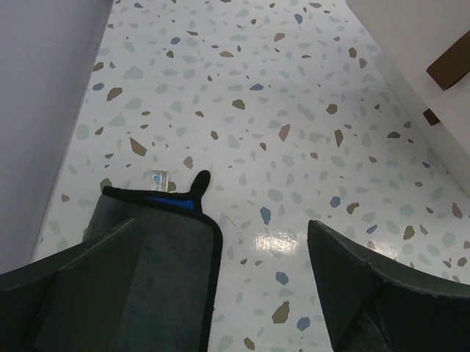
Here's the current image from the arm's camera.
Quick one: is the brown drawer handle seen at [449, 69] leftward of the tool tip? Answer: No
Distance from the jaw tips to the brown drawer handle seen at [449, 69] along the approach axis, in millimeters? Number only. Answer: 105
